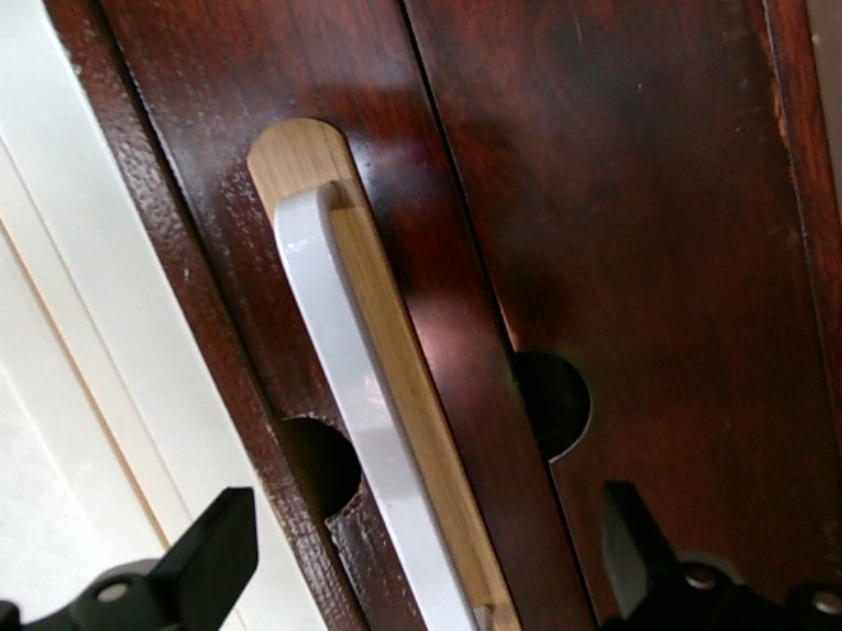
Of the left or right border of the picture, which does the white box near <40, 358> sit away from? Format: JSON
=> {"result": "right"}
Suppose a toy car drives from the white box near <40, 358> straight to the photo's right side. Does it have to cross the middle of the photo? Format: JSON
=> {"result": "yes"}
